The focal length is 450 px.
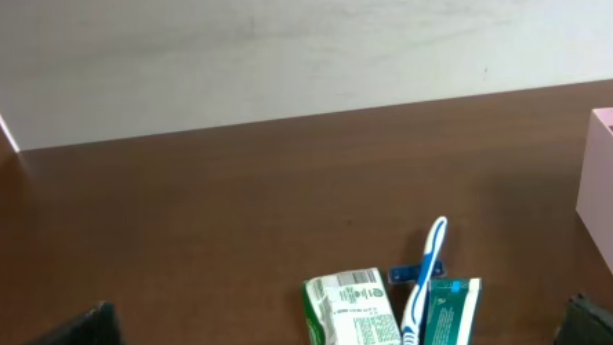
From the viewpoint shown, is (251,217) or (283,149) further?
(283,149)

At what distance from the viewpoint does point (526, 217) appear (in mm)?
366

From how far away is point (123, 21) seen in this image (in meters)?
0.594

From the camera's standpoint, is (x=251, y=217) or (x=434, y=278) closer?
(x=434, y=278)

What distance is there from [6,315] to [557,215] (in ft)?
1.529

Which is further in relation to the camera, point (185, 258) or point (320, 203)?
point (320, 203)

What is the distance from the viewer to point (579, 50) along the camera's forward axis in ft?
1.791

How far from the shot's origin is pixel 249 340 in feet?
1.040

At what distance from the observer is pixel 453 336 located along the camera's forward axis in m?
0.249

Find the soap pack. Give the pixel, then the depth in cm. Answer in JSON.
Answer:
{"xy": [354, 330], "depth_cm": 26.8}

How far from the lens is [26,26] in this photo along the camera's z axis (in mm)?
612

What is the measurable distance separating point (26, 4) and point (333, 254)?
1.713ft

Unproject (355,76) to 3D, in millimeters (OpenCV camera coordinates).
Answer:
(67, -129, 598)

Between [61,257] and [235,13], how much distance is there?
34.1 cm

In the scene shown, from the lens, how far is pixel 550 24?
0.534 m

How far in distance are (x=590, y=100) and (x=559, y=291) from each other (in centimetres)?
33.2

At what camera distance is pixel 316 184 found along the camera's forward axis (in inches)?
18.75

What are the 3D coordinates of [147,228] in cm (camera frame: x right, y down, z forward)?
(-15.9, 5.6, 46.5)
